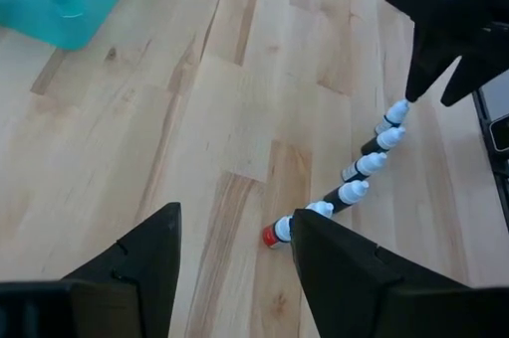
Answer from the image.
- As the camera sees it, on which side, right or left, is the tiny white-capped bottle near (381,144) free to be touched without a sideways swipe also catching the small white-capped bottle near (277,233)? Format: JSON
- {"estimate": "right"}
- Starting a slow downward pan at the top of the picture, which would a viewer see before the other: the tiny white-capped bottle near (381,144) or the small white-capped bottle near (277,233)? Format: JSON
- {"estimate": "the tiny white-capped bottle"}
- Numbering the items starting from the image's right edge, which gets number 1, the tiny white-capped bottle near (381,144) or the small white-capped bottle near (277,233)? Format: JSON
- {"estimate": "the tiny white-capped bottle"}
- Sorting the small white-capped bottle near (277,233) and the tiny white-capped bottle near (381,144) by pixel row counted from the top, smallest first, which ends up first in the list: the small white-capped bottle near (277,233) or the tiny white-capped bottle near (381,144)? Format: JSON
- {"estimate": "the tiny white-capped bottle"}
